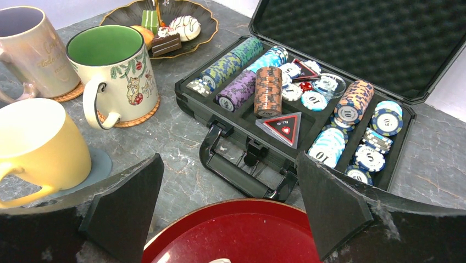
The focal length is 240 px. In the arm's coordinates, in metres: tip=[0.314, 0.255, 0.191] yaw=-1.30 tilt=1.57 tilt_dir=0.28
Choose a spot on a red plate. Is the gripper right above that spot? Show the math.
Red plate: at (245, 230)
Where the gripper would land: (220, 237)
Gap right in the image ≈ 0.030 m
Gap up in the image ≈ 0.009 m
Image right, in the arm's axes = (cos(yaw), sin(yaw)) = (cos(-1.30), sin(-1.30)) = (0.267, -0.964)
Image up, in the arm's axes = (-sin(yaw), cos(yaw)) = (0.964, 0.267)
Move = gap right × image right + gap up × image up = 0.030 × (0.267, -0.964) + 0.009 × (0.964, 0.267) = (0.017, -0.027) m
Goal = tip + move = (0.314, 0.255) + (0.017, -0.027) = (0.331, 0.228) m
Length of the move = √(0.017² + (-0.027)²) = 0.032 m
Lined up (within 0.02 m)? 0.032 ≥ 0.02, so no
